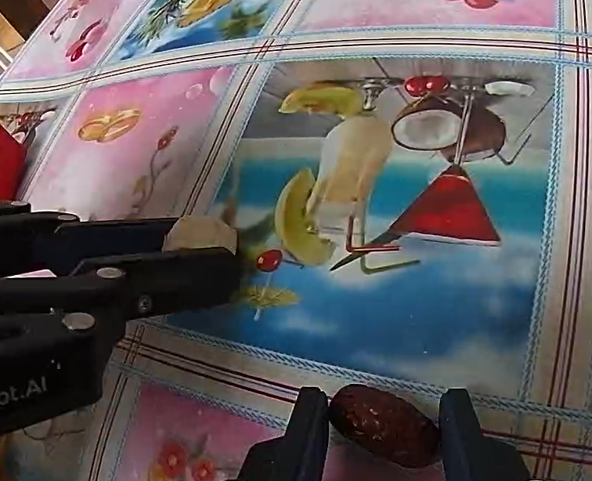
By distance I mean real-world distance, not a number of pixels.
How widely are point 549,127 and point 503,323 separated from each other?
7.4 centimetres

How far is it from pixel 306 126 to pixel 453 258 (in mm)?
83

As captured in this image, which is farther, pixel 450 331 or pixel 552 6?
pixel 552 6

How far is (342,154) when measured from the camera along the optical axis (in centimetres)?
17.5

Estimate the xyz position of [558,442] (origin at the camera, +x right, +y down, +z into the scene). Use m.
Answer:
(0.067, 0.053, 0.104)

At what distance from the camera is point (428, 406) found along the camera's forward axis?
12.3cm

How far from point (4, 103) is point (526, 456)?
0.418 m

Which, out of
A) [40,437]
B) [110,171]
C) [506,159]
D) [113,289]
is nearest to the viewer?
[113,289]

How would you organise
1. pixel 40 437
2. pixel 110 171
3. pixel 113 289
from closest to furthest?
pixel 113 289, pixel 40 437, pixel 110 171

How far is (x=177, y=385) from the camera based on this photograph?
158 mm

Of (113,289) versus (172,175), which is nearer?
(113,289)

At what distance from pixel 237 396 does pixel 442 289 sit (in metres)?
0.072

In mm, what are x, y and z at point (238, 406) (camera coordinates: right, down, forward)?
(-19, 52, 145)

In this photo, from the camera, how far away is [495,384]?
0.389 feet

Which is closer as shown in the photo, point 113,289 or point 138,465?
point 113,289

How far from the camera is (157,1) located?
0.315 metres

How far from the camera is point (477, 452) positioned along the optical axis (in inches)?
3.38

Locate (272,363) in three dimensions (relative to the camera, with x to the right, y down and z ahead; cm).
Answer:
(-0.8, 3.8, 14.8)

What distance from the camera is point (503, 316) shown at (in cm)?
12.6

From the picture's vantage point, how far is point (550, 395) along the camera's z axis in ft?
0.364

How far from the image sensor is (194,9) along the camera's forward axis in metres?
0.283

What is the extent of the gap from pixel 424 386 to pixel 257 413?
5.2 centimetres

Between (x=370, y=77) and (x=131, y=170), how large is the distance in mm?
119
